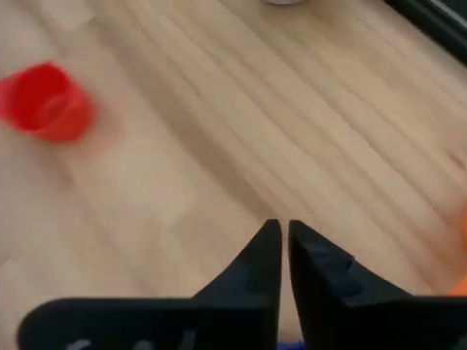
[request] With the camera turning rightward, would whatever is at the centre of the current view leave the shot later or earlier than the red cup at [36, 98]?
[reply] Later.
[request] Which direction, left or right, would the red cup travel in this view if relocated farther from the gripper on the same side?
[reply] Left.
